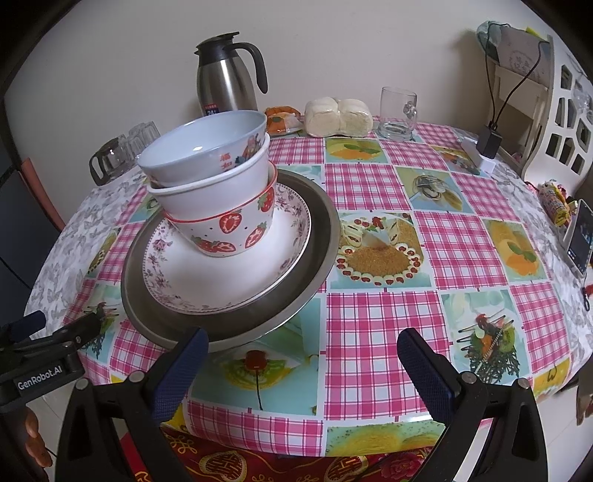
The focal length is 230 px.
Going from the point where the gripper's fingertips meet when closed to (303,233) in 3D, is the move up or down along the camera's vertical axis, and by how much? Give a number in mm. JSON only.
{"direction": "up", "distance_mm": 63}

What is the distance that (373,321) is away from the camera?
204 mm

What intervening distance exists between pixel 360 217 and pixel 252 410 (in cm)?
25.2

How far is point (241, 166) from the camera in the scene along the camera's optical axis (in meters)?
0.142

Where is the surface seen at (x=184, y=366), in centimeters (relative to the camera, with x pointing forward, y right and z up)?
(7.7, -4.7, -4.3)

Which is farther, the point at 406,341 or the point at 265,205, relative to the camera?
the point at 265,205

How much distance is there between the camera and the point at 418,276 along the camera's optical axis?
0.227 meters

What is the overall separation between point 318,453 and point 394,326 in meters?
0.136

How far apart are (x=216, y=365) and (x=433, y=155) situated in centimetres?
51.3

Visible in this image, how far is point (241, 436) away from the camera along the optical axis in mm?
148

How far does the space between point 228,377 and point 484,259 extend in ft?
1.086

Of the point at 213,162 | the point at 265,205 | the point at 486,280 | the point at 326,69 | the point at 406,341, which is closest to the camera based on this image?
the point at 406,341

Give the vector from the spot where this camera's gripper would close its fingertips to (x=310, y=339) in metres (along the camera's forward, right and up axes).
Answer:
(0.070, 0.008, -0.034)

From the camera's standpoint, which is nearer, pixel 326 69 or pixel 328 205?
pixel 328 205

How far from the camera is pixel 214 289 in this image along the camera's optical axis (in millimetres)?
196

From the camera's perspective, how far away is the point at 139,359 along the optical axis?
18.4 cm

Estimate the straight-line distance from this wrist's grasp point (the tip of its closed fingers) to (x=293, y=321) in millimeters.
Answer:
86

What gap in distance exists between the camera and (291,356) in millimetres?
190

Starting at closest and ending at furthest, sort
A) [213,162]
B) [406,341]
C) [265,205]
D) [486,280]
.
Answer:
[406,341] < [213,162] < [265,205] < [486,280]

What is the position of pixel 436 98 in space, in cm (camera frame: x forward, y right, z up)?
(46.1, 40.8, 49.0)

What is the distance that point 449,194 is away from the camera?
30.7 cm

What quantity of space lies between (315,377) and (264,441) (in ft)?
0.241

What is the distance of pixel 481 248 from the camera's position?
0.241m

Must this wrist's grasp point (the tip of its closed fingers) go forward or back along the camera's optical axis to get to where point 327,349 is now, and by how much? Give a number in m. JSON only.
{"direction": "forward", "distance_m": 0.063}

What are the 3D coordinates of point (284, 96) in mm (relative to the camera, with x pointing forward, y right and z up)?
(516, -46, 462)

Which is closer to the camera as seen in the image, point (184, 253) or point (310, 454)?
point (310, 454)

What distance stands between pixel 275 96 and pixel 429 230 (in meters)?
0.546
